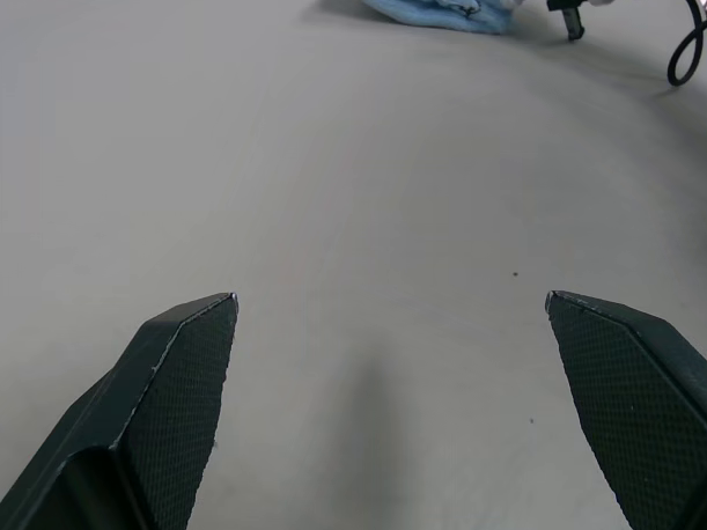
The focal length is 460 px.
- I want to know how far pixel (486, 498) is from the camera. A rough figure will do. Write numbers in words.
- one hundred thirty-eight millimetres
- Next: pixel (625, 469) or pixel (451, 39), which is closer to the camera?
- pixel (625, 469)
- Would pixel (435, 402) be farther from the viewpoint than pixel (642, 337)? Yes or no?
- yes
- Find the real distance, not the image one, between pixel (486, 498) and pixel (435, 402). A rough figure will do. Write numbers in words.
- thirty-four millimetres
